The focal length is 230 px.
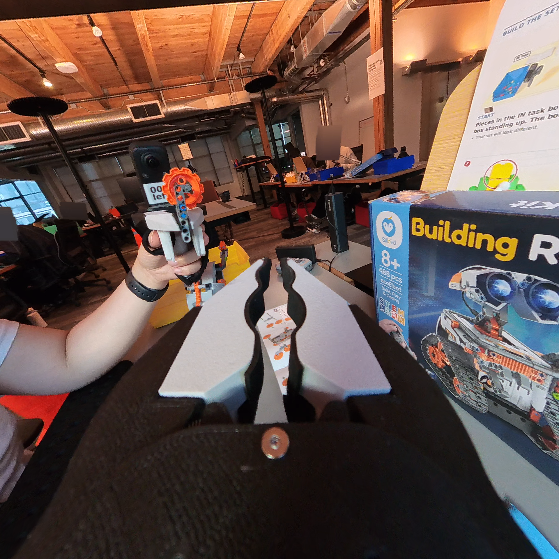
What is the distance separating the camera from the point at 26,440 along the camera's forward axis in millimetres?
463

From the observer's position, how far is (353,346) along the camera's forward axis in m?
0.08

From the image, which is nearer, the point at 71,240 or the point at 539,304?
the point at 539,304

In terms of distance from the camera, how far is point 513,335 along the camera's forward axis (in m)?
0.18

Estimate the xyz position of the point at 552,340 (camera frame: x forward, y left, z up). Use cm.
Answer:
(16.1, -18.7, -4.2)

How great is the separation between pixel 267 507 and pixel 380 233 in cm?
29.6

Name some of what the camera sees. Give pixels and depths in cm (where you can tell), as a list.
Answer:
- instruction leaflet (277, 332): 45.5 cm
- poster board (514, 121): 24.7 cm
- wheel (182, 188): 22.9 cm
- yellow bin (233, 257)
- beam (183, 217): 23.0 cm
- partly built model (202, 287)

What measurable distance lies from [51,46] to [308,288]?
210.61 inches

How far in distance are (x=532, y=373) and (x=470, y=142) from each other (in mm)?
263

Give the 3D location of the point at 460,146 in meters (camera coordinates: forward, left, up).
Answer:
(0.296, -0.229, 0.168)

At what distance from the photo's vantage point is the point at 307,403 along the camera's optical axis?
302 millimetres

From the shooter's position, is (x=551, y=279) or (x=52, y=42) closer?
(x=551, y=279)

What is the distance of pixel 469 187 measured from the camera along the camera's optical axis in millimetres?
288

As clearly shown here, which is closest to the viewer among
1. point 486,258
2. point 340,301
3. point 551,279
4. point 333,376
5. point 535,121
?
point 333,376

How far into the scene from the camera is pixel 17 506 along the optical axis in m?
0.26

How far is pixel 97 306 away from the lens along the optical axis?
2766 millimetres

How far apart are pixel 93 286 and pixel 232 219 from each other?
116.79 inches

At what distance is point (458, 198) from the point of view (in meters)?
0.22
